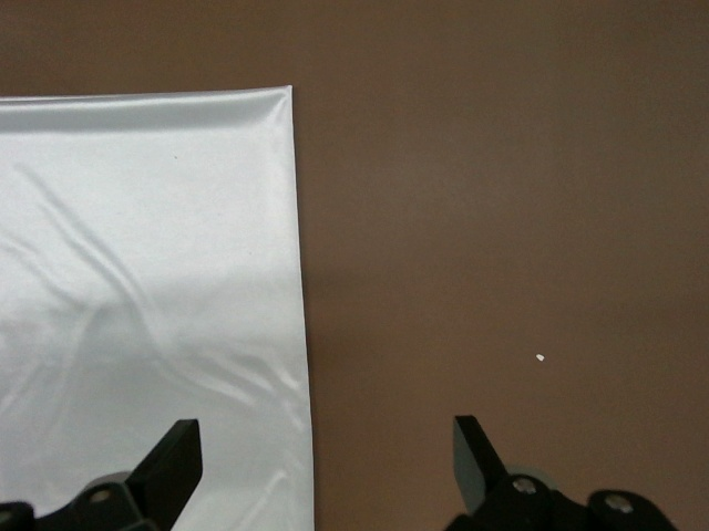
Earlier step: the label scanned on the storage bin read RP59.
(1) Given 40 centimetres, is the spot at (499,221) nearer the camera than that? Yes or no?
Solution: no
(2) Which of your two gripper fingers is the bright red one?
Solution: Neither; both are black.
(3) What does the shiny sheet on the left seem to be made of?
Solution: Satin-like fabric or thin plastic
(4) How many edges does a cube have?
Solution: A cube has twelve edges.
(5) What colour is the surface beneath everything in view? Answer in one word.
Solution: Brown
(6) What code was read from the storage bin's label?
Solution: RP59
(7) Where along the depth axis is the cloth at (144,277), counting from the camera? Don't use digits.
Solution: fifty-four centimetres
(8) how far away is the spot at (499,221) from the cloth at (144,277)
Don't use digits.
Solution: forty-five centimetres
